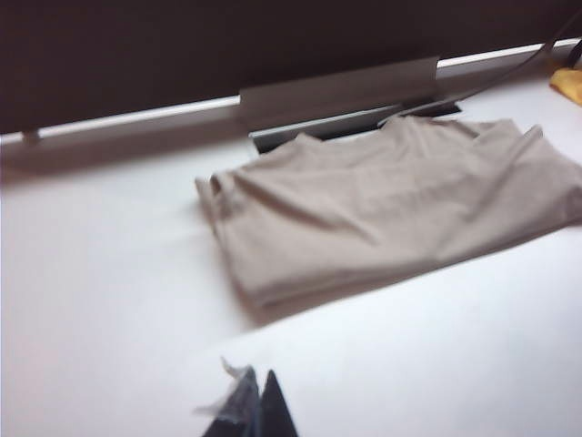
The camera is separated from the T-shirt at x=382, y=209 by 535 millimetres.
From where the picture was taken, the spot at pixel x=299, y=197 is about 503 millimetres away.
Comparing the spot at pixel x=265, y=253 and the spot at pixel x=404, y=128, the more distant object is the spot at pixel x=404, y=128.
